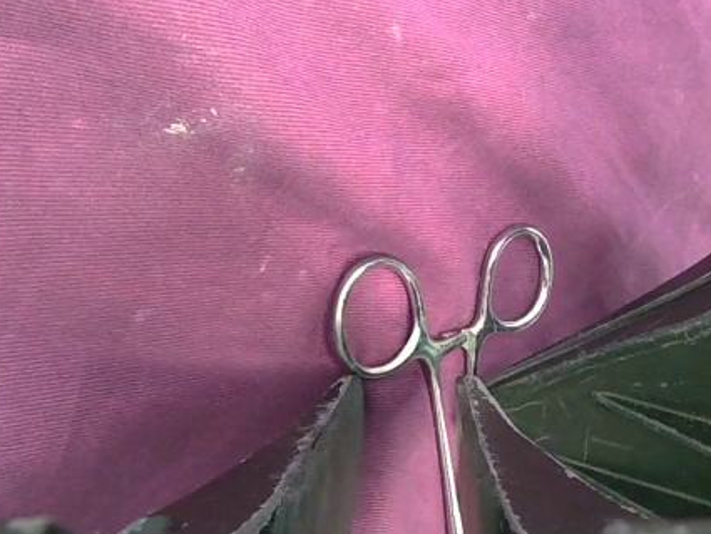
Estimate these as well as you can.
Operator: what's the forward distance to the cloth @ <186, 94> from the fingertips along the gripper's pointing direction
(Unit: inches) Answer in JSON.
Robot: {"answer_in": 0.8}
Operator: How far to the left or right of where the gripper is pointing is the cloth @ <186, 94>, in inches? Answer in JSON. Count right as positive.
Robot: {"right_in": -1.4}
